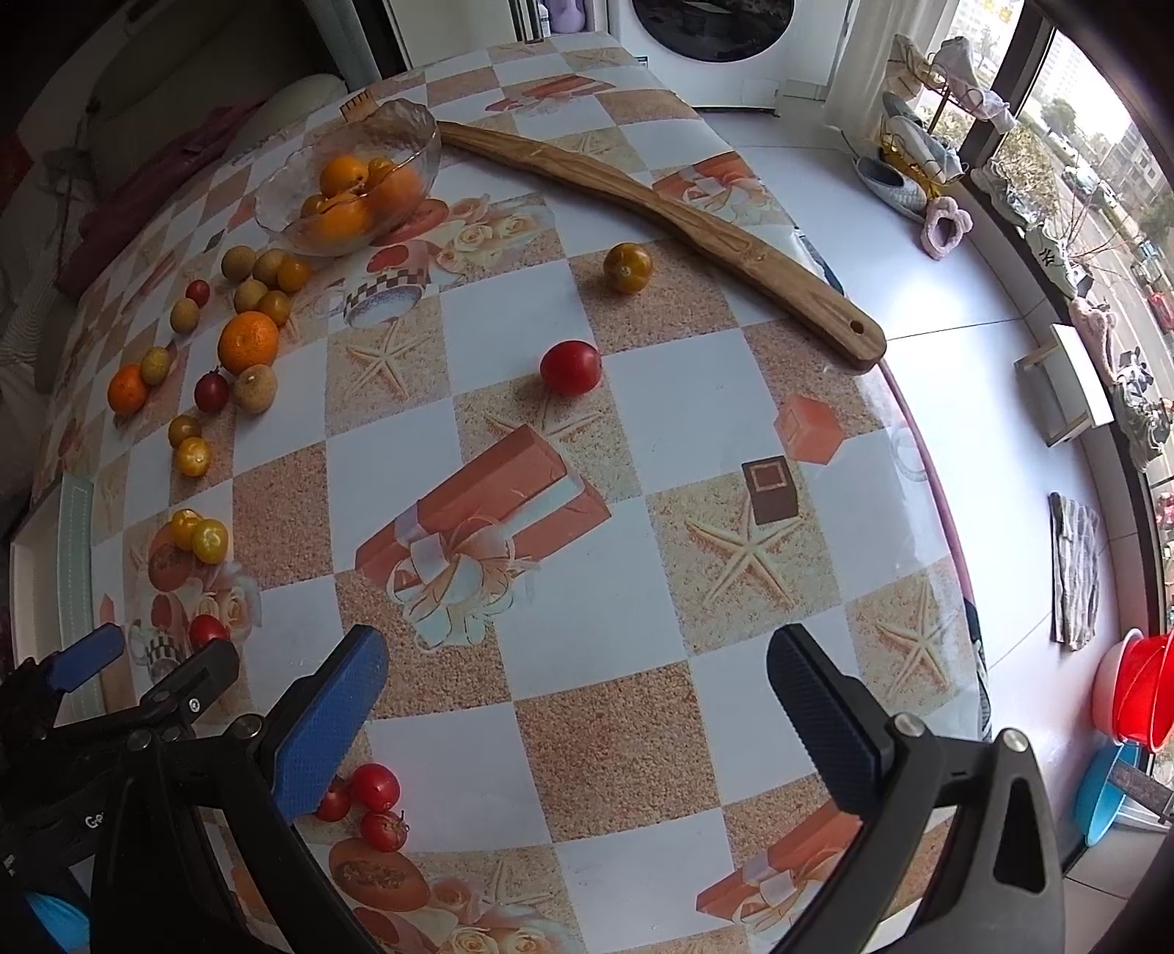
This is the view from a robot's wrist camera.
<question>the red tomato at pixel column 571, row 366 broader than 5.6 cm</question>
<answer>nope</answer>
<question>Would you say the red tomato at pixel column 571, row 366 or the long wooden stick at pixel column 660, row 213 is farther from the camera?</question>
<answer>long wooden stick</answer>
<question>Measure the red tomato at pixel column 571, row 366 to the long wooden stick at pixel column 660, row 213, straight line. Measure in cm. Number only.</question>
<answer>10.8</answer>
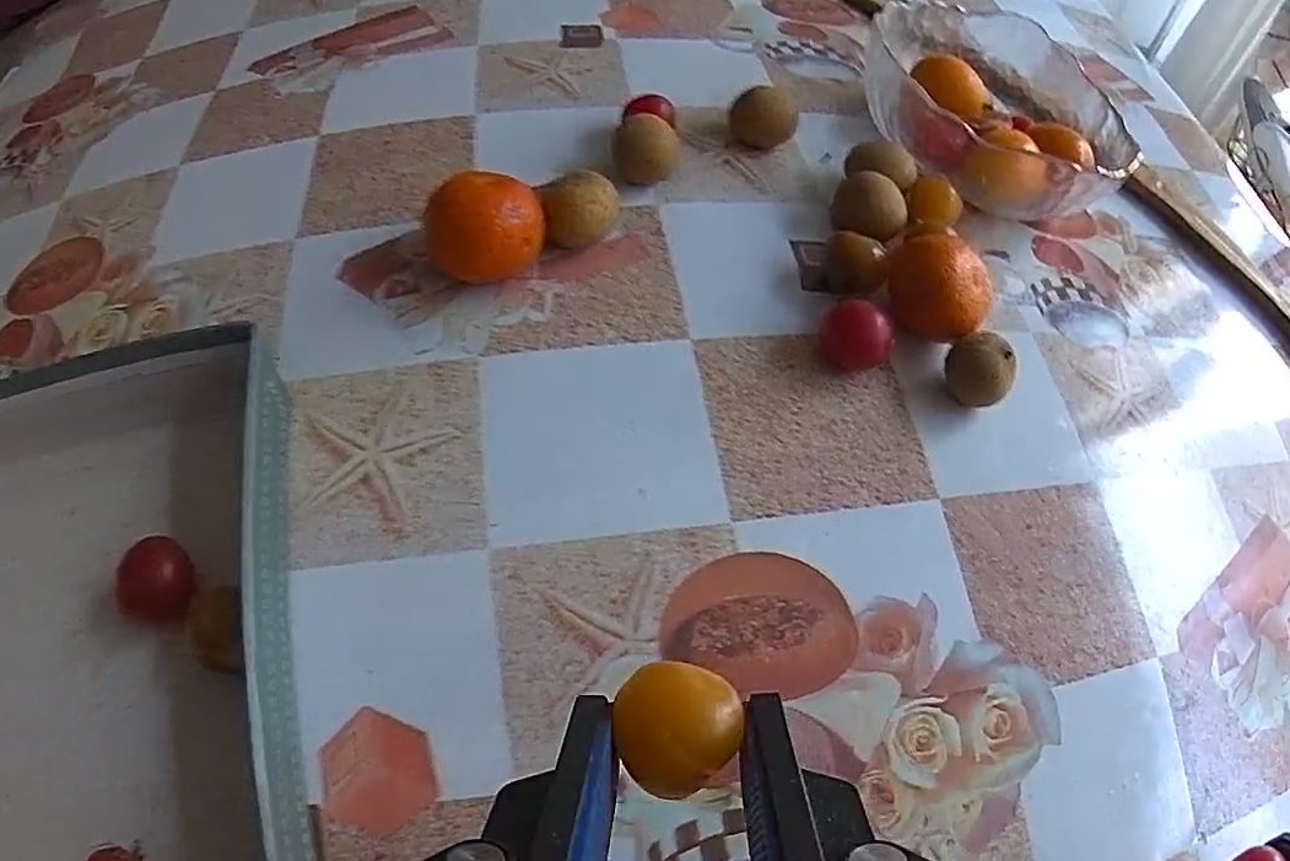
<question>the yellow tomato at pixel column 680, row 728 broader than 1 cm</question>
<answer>yep</answer>
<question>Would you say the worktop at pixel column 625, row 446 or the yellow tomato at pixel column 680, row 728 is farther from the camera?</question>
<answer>worktop</answer>
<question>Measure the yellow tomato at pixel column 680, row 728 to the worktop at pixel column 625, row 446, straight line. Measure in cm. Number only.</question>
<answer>11.7</answer>
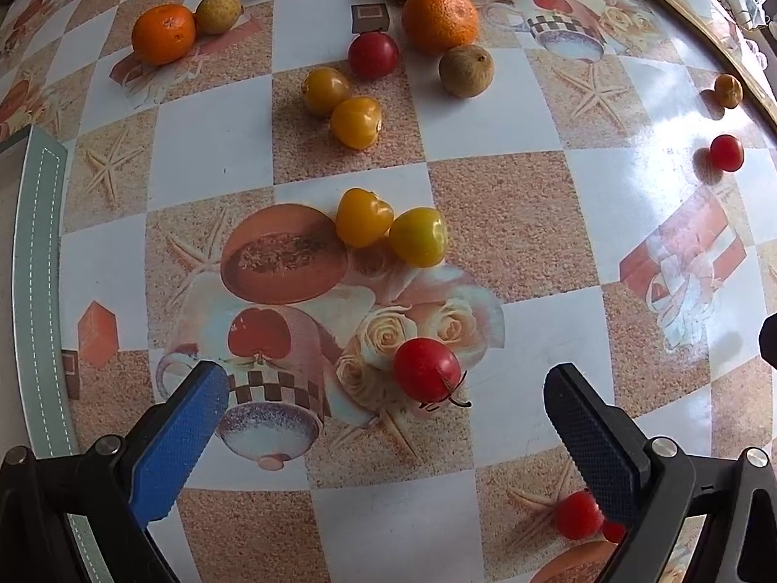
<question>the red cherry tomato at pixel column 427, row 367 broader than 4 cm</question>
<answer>nope</answer>
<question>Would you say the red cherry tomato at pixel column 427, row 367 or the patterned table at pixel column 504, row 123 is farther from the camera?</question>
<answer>patterned table</answer>
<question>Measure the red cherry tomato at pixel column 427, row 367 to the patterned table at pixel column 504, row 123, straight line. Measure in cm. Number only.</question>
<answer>11.4</answer>
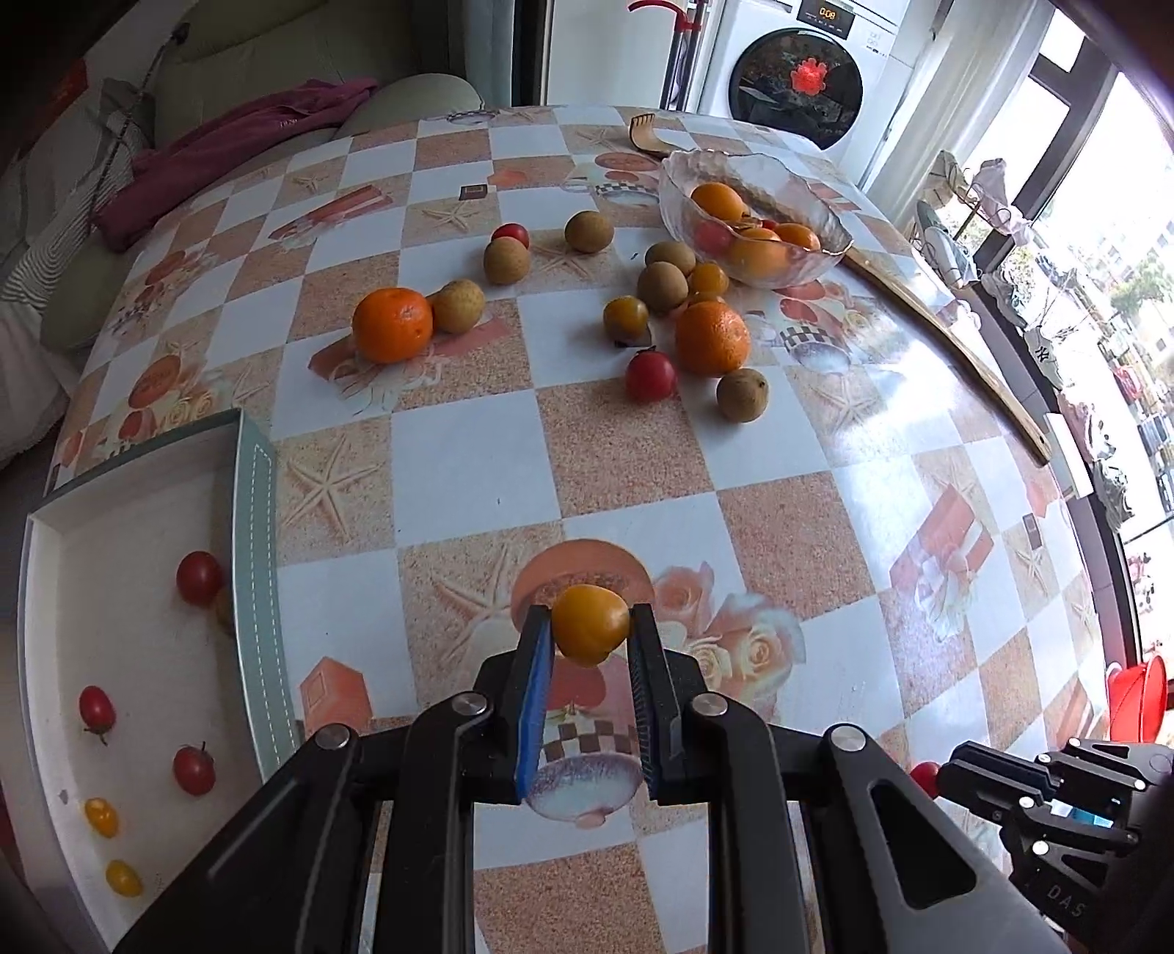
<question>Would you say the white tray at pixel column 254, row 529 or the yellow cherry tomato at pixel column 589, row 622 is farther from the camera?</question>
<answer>white tray</answer>
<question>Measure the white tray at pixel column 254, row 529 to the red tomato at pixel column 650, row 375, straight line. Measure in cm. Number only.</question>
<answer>17.5</answer>
